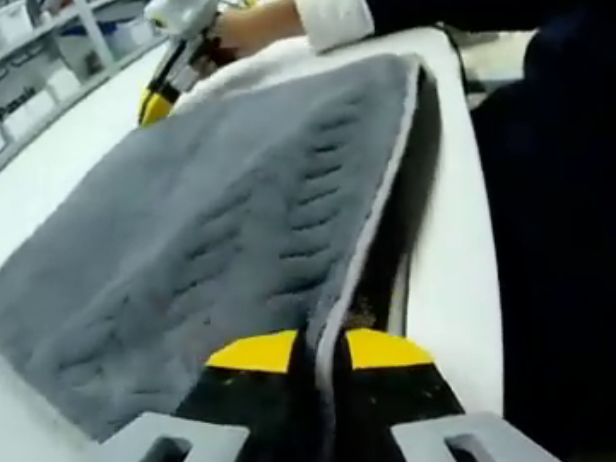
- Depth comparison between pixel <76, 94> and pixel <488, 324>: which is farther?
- Pixel <76, 94>
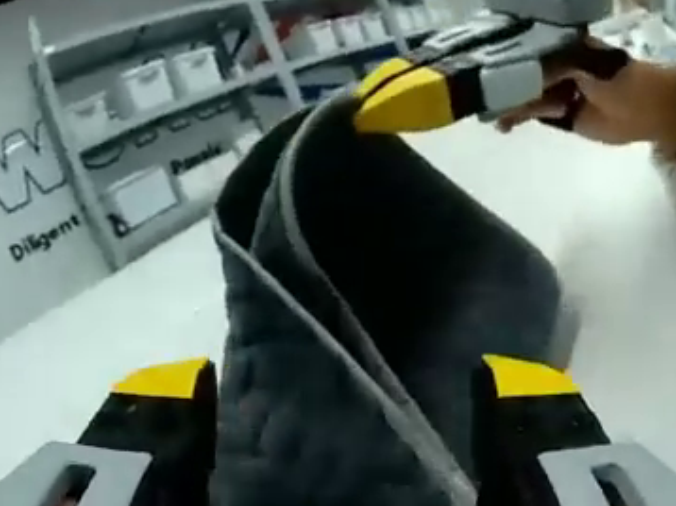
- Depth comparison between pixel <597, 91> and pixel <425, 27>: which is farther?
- Pixel <425, 27>
